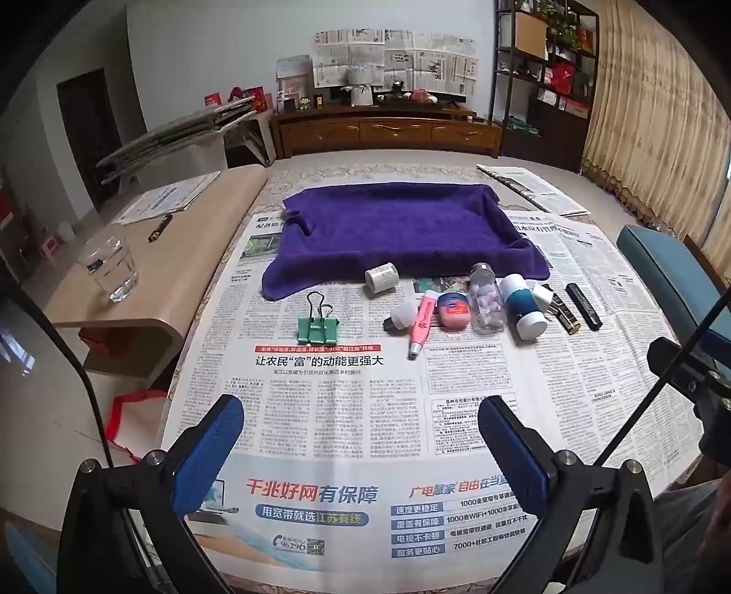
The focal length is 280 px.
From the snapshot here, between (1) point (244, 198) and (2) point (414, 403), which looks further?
(1) point (244, 198)

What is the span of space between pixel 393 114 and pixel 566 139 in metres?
1.718

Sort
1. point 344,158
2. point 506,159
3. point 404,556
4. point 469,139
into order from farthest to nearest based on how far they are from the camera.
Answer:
point 506,159
point 469,139
point 344,158
point 404,556

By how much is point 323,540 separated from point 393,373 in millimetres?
171

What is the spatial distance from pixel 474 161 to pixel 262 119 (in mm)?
1656

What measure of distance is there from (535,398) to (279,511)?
277 mm

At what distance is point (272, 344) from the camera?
0.288m

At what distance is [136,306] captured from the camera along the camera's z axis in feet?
0.837

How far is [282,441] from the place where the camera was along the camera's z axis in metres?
0.226

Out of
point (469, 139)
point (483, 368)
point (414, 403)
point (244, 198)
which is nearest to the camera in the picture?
point (414, 403)

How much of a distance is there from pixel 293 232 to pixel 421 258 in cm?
17.2

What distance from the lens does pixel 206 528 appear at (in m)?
0.165

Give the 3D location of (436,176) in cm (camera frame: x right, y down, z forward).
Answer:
(17.5, -33.3, 58.4)

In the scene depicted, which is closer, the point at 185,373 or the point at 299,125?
the point at 185,373

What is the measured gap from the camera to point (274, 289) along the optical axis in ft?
1.083

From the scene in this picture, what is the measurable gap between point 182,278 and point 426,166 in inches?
23.87

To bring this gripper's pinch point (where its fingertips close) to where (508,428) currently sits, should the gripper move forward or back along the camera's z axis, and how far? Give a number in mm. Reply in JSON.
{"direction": "back", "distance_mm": 50}

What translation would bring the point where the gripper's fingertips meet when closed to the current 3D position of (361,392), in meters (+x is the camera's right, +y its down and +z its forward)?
(0.000, 0.036, 0.129)

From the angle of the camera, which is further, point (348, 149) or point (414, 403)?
point (348, 149)

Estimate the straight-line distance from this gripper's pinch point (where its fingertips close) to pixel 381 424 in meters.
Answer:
0.128

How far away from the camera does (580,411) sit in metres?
0.243

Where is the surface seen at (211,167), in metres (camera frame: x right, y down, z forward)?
(-0.892, -0.897, 1.328)

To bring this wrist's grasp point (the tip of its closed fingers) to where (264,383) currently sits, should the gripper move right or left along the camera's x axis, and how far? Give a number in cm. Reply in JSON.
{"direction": "left", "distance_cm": 9.5}

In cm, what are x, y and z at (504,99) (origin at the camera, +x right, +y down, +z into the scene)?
(130.7, -200.3, 173.7)

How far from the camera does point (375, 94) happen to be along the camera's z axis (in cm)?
163.9

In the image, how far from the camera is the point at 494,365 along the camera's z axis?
0.282 metres

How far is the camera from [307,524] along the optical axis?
18.1 centimetres
